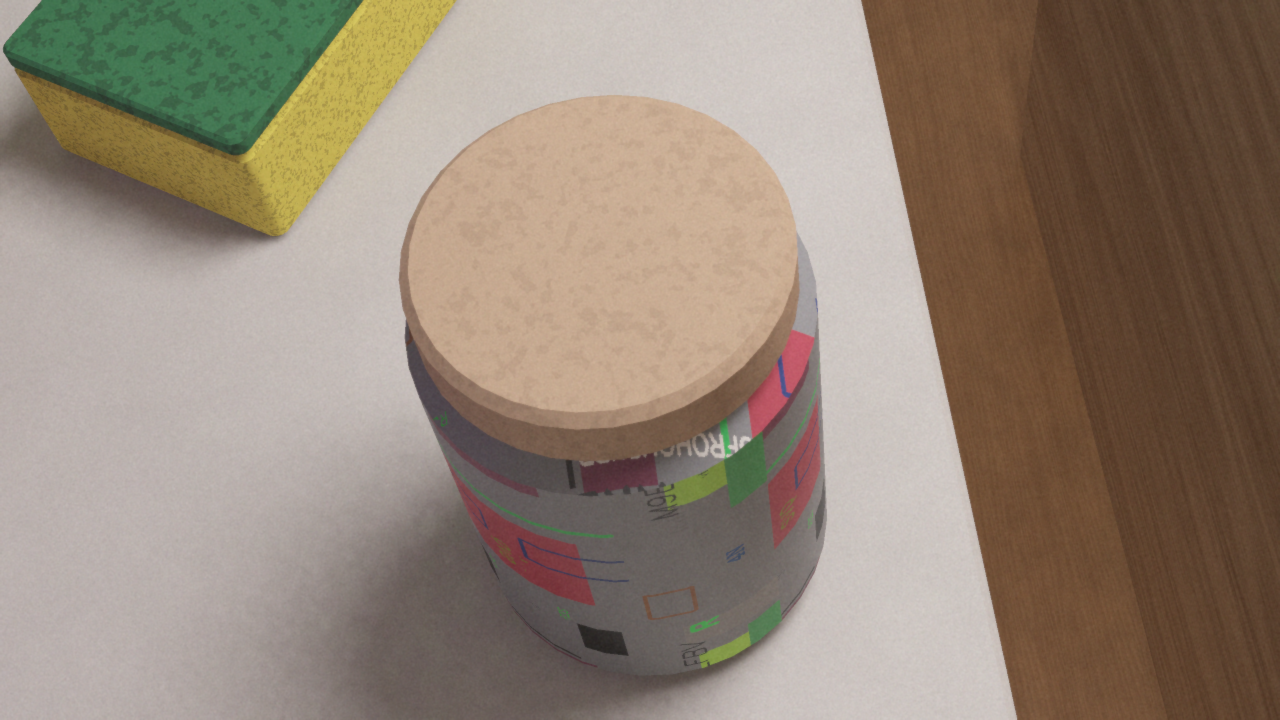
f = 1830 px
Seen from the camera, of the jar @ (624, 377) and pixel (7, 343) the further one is pixel (7, 343).
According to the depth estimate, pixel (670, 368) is 29.4 cm from the camera.
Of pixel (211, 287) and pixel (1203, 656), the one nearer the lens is pixel (211, 287).
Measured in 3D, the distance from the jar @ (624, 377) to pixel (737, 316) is 2.1 cm.
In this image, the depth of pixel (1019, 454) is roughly 145.3 cm.
